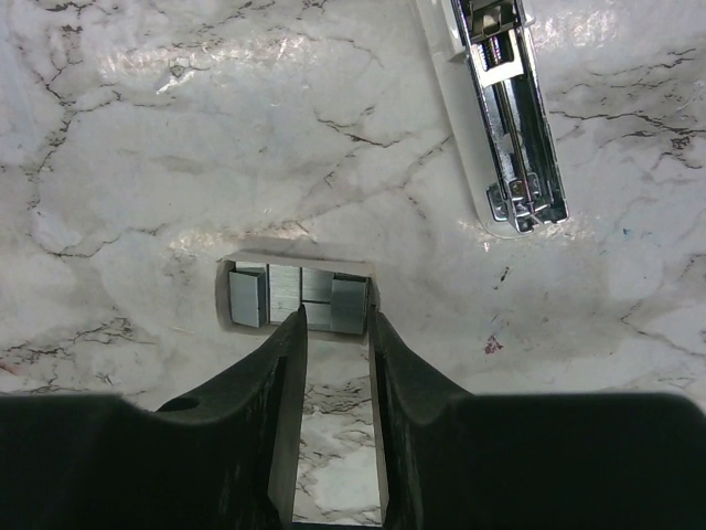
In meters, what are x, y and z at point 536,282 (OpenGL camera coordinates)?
(0.069, -0.006, -0.164)

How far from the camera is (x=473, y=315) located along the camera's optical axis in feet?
0.562

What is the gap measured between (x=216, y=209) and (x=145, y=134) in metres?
0.036

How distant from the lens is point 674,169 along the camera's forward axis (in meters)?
0.145

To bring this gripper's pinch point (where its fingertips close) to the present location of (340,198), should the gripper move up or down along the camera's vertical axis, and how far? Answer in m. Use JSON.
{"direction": "up", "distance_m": 0.045}

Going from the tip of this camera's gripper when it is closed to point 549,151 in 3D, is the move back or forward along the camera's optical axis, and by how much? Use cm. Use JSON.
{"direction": "back", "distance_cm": 2.9}

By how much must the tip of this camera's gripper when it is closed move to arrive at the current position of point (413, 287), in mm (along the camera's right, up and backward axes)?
(28, 12, -20)

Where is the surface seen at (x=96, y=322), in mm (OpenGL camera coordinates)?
(-113, -24, -187)

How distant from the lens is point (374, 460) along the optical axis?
203mm

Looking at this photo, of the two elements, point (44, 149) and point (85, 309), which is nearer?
point (44, 149)

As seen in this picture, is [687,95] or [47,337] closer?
[687,95]

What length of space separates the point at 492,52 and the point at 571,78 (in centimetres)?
4.1

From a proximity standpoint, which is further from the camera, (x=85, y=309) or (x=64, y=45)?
(x=85, y=309)

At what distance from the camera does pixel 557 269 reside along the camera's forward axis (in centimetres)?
16.2

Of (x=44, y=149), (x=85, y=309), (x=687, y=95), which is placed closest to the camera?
(x=687, y=95)

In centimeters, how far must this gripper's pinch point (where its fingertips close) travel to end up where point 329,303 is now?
1.7

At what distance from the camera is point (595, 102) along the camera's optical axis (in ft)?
0.459

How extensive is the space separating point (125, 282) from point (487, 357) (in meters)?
0.152

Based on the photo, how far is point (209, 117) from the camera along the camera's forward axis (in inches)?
5.96

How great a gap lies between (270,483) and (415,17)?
0.136m

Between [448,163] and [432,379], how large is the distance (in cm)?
8.7

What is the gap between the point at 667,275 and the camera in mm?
159

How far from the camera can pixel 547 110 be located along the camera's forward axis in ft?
0.466

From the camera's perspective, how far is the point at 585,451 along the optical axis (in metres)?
0.032

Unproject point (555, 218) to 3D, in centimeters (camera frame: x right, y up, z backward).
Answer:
(5.8, 1.4, -12.5)

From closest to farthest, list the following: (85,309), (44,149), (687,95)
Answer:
(687,95)
(44,149)
(85,309)

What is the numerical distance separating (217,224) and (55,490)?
0.142m
